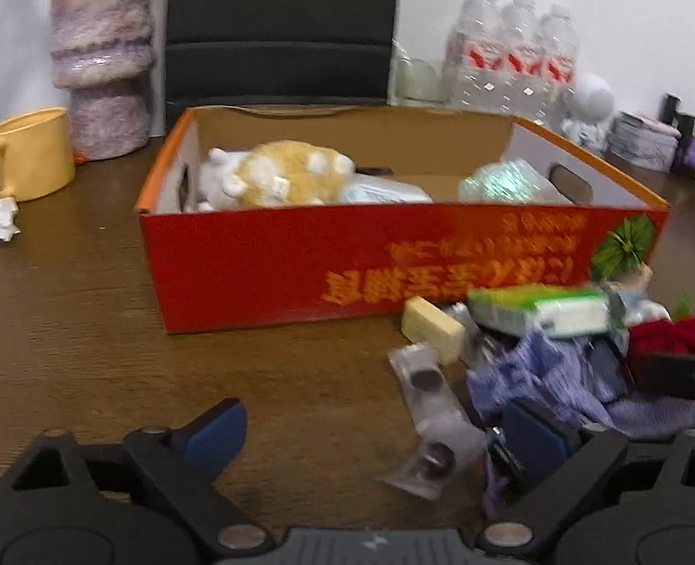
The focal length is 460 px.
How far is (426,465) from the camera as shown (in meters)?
0.172

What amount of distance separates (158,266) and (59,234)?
0.627 feet

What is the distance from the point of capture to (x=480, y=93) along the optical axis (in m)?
0.573

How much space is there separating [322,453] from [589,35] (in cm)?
73.5

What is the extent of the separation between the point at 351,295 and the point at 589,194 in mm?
239

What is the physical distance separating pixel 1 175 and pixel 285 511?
16.93 inches

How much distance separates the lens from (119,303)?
251mm

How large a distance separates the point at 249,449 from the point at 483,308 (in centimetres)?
13.4

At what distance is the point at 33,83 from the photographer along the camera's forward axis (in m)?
0.484

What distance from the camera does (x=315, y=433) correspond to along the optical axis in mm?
185

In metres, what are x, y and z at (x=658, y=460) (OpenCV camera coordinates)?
(0.064, 0.037, 0.073)

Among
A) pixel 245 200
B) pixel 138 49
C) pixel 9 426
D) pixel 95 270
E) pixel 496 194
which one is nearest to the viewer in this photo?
pixel 9 426

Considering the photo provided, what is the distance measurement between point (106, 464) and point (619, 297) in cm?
22.4

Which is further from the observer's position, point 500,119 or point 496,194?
point 500,119

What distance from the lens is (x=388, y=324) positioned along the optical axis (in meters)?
0.250

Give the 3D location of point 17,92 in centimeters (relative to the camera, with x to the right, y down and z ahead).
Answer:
(-47.7, -27.2, 48.4)

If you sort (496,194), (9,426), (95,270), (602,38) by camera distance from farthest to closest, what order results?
(602,38), (496,194), (95,270), (9,426)

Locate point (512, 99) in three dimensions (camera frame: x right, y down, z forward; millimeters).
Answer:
(233, -265, 587)

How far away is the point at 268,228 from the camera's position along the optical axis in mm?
207

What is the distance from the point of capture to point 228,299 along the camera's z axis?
22.5cm

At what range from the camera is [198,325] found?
0.231m

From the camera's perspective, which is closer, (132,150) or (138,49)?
(138,49)
